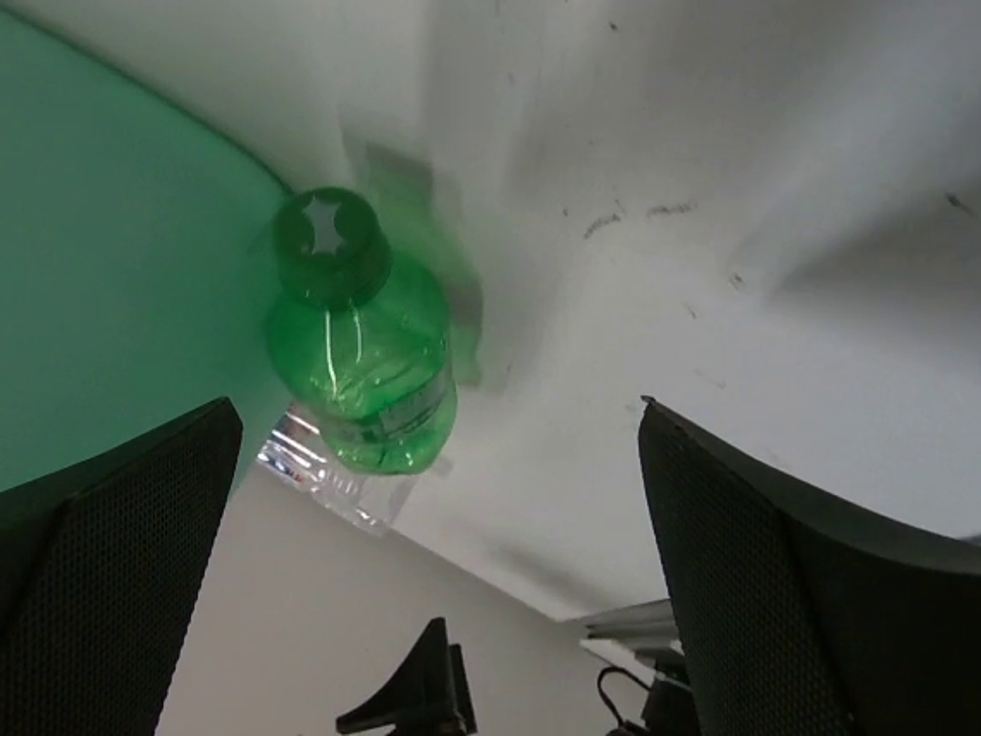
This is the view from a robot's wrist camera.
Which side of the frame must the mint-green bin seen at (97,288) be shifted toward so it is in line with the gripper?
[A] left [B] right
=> B
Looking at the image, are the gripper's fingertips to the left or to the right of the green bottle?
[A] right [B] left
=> A
